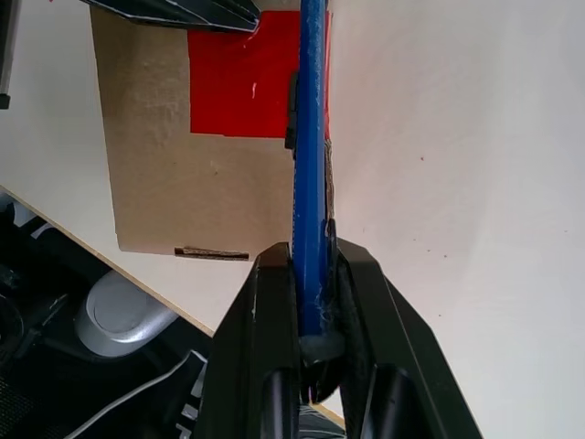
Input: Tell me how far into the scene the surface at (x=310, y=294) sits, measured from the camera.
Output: About 74 mm.
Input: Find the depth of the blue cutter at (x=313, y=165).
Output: I'd say 83 mm.
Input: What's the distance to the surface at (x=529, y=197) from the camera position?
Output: The surface at (x=529, y=197) sits about 193 mm away.
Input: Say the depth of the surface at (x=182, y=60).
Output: 133 mm from the camera.
